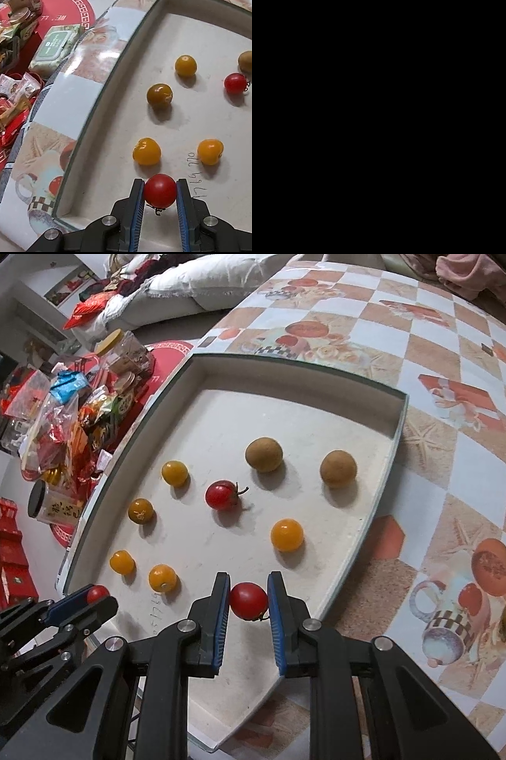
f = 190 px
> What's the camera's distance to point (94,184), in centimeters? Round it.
15 centimeters
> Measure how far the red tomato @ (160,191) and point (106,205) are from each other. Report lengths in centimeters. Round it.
6 centimeters
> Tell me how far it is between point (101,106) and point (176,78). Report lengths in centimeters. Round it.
8 centimeters
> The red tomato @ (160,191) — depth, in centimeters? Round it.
11 centimeters
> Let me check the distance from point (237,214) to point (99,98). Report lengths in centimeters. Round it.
15 centimeters
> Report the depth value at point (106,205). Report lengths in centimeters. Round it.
15 centimeters
